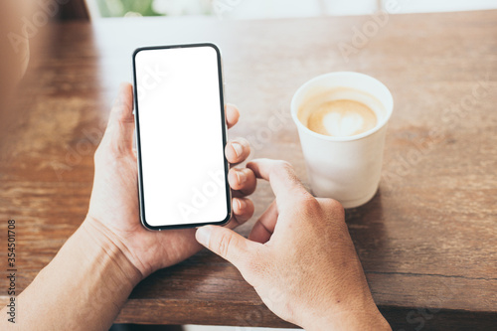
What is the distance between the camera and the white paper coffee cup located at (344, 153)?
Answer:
52.0 centimetres
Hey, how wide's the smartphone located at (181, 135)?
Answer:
7.2 centimetres
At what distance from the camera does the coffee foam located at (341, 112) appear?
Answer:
56.5 centimetres
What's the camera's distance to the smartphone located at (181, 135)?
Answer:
56.3 centimetres
